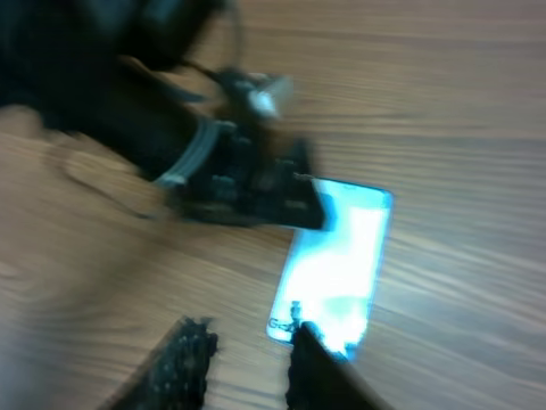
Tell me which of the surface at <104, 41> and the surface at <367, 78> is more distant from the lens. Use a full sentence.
Of the surface at <104, 41> and the surface at <367, 78>, the one sitting further away is the surface at <367, 78>.
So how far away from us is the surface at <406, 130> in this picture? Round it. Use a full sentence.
The surface at <406, 130> is at a depth of 37 centimeters.
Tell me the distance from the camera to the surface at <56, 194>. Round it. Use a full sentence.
The range from the camera to the surface at <56, 194> is 45 centimeters.
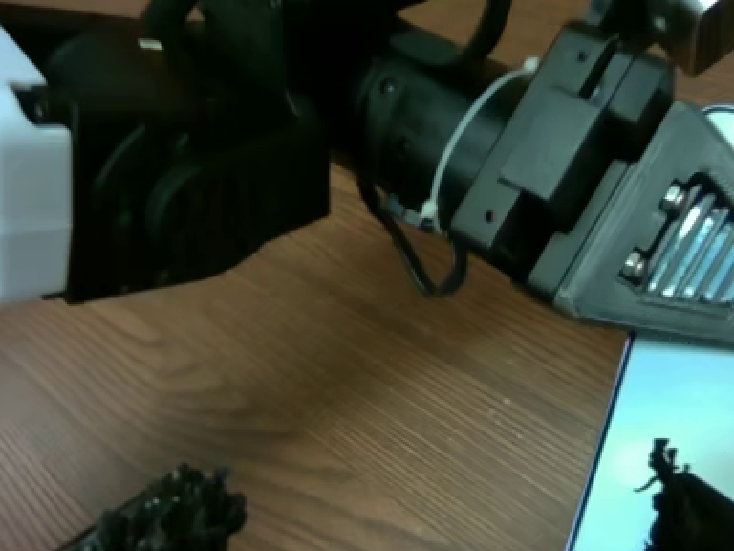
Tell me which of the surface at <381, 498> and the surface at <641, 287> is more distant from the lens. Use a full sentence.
Of the surface at <381, 498> and the surface at <641, 287>, the one sitting further away is the surface at <381, 498>.
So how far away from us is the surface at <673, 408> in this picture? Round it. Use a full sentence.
The surface at <673, 408> is at a depth of 17 centimeters.
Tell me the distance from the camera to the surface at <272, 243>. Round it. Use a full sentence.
The range from the camera to the surface at <272, 243> is 45 centimeters.
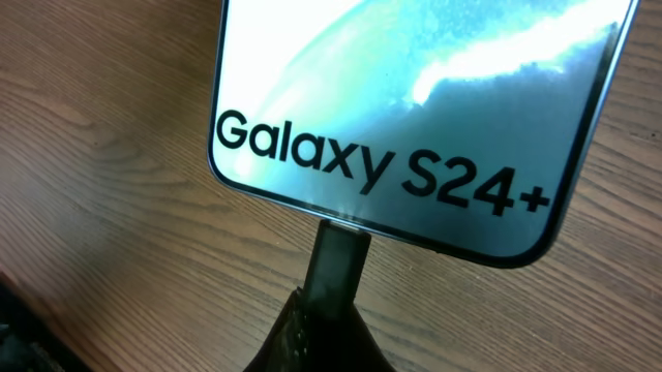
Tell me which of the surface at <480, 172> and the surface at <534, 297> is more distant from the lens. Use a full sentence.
Of the surface at <480, 172> and the surface at <534, 297>, the one sitting further away is the surface at <534, 297>.
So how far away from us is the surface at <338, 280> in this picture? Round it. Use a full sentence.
The surface at <338, 280> is at a depth of 8 centimeters.
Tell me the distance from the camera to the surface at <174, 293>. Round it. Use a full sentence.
The range from the camera to the surface at <174, 293> is 29 centimeters.
